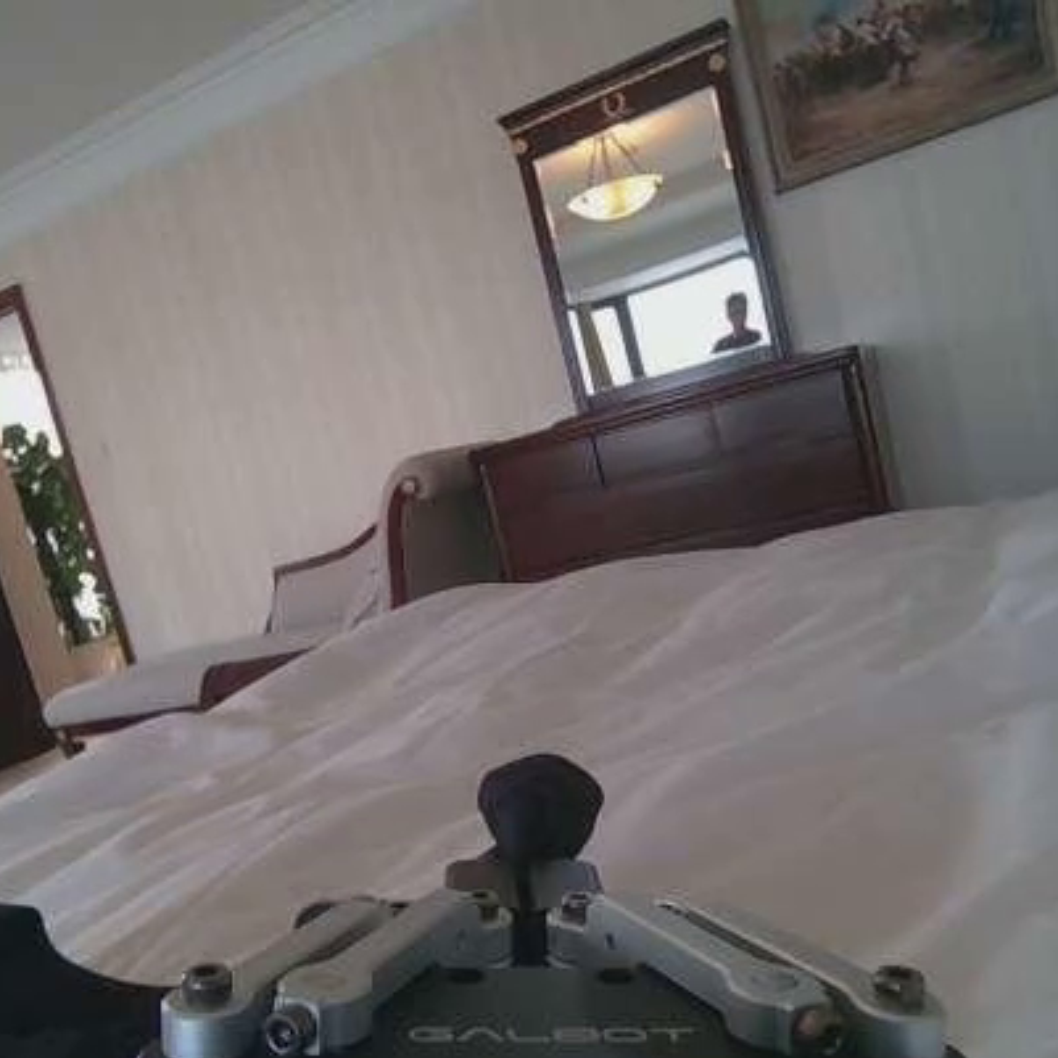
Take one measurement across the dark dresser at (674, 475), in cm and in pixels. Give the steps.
Actual span ≈ 112.4 cm
Edges: (493, 521), (877, 425)
Span in pixels = sqrt((877 - 493)^2 + (521 - 425)^2) = 396 px
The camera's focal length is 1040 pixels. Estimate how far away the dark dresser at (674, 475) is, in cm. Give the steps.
Depth = focal length * actual span / span in pixels = 1040 * 112.4 / 396 = 295.2 cm
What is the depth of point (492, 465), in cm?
315.8
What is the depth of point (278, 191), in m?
3.750
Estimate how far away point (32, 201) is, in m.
4.212
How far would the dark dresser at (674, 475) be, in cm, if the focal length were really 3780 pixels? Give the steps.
Depth = focal length * actual span / span in pixels = 3780 * 112.4 / 396 = 1072.9 cm
